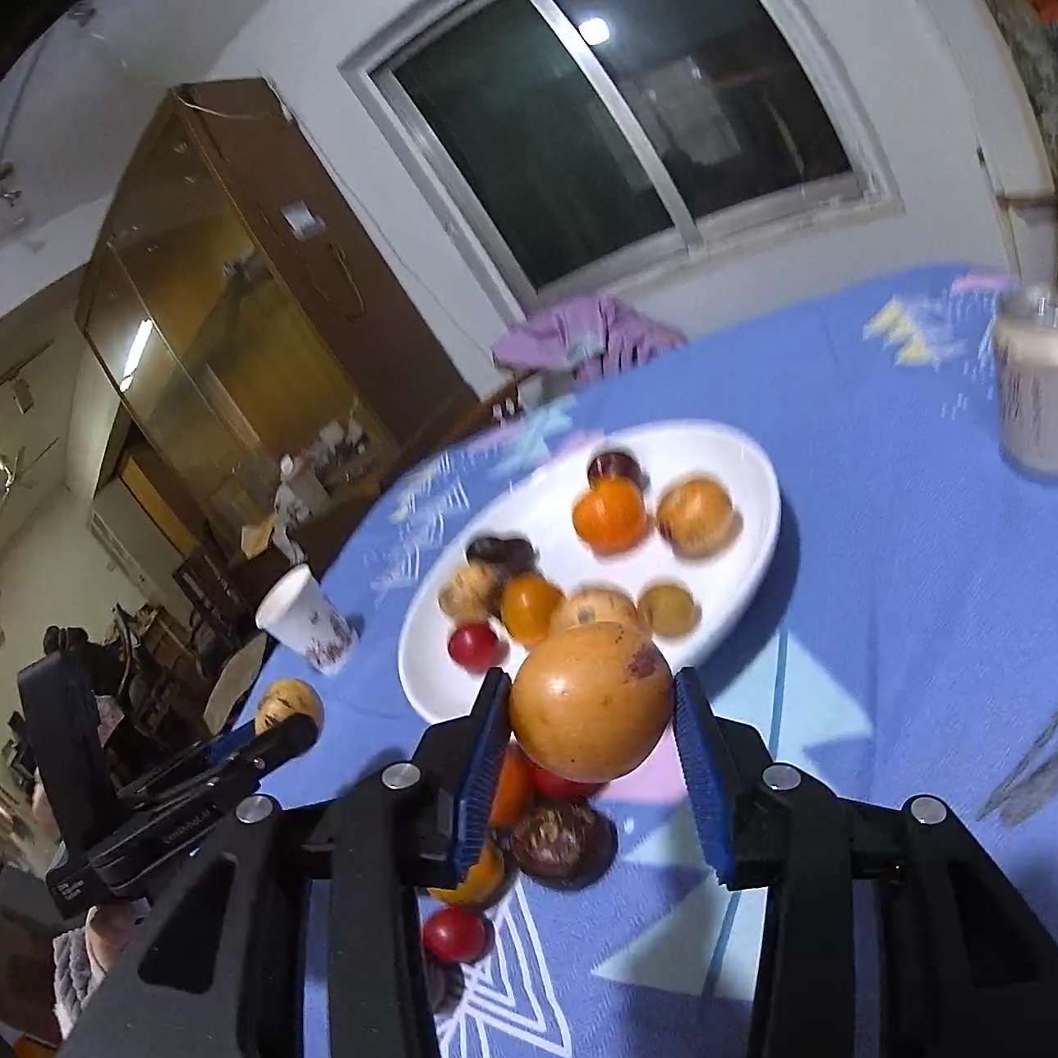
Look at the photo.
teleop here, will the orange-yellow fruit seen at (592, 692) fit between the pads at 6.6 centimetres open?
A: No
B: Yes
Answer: B
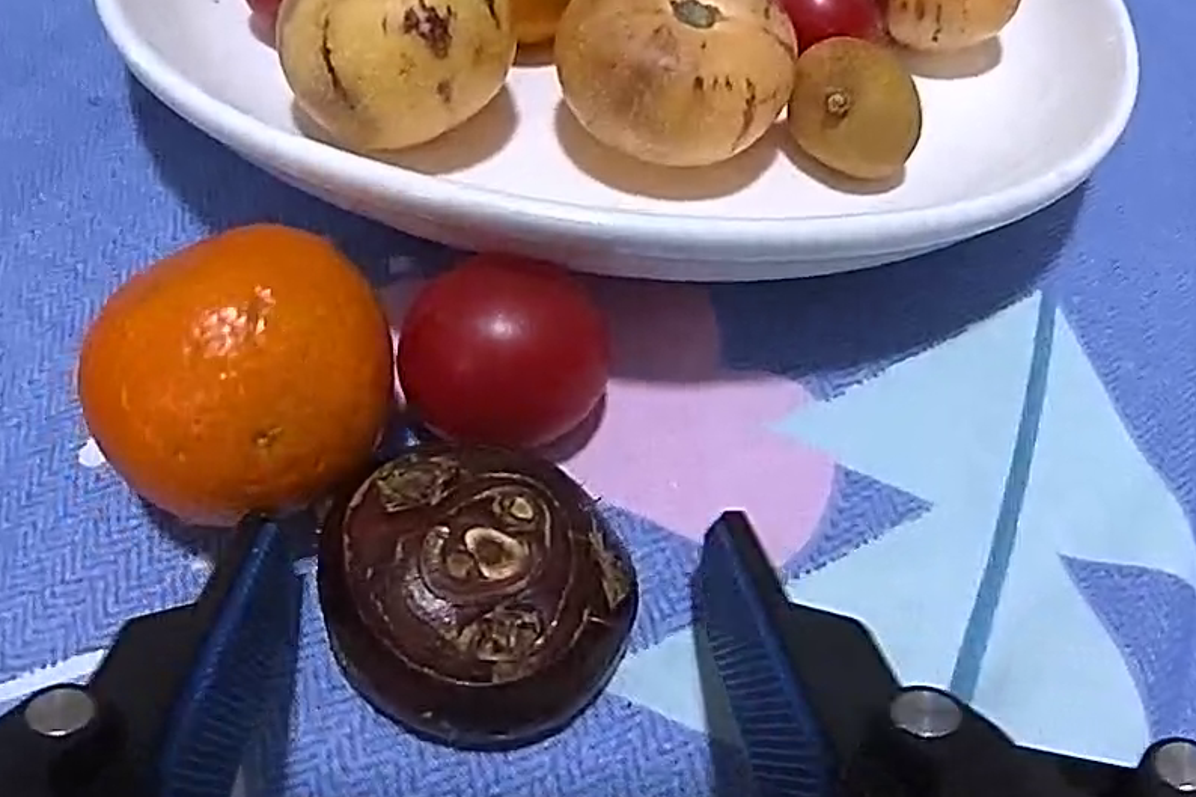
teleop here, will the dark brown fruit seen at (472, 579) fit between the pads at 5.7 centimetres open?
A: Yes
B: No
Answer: A
